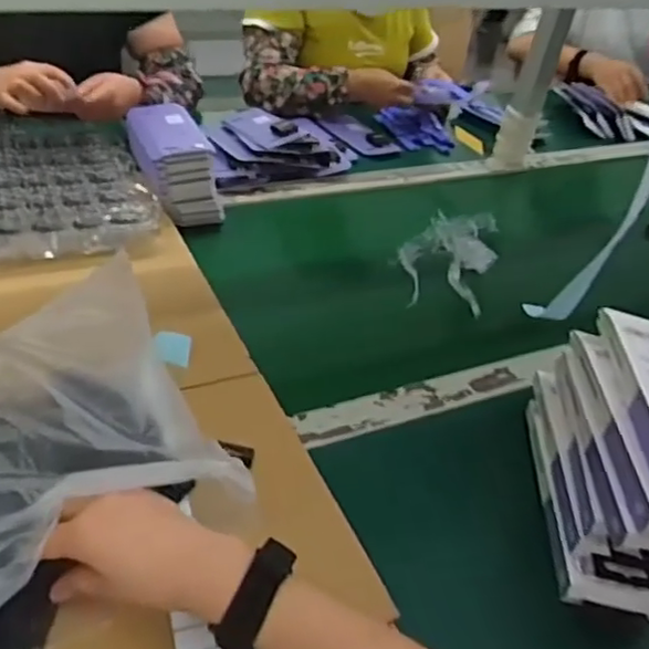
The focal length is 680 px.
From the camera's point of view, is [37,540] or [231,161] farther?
[231,161]

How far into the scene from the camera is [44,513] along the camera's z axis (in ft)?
1.437

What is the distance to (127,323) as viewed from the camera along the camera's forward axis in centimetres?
59.0

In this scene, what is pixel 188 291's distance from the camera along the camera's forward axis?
77.9cm

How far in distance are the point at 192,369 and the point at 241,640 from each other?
346mm

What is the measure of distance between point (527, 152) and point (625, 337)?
734 mm

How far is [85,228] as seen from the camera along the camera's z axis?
78.7cm

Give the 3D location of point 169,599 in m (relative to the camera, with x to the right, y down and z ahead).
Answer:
(-0.096, 0.167, 0.431)

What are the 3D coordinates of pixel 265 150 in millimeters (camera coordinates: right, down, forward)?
(-92, -274, 1038)

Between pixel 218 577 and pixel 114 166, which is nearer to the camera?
pixel 218 577

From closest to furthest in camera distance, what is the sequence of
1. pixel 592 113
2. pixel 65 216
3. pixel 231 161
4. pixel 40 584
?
1. pixel 40 584
2. pixel 65 216
3. pixel 231 161
4. pixel 592 113

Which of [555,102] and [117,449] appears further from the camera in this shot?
[555,102]

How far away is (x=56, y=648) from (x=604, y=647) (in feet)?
1.337

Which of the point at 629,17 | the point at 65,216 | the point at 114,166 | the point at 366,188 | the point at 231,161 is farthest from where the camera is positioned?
the point at 629,17

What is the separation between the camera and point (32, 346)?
0.532 m

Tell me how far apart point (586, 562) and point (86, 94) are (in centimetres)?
82.4

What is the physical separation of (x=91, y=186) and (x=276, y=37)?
586 mm

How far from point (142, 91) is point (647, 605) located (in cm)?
92.2

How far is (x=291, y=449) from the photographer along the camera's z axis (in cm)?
63.6

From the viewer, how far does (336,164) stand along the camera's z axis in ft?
3.662

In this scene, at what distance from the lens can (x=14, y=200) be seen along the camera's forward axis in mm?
804

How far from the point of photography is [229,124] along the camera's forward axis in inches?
44.31

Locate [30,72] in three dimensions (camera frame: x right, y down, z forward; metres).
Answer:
(-0.403, -0.345, 0.860)
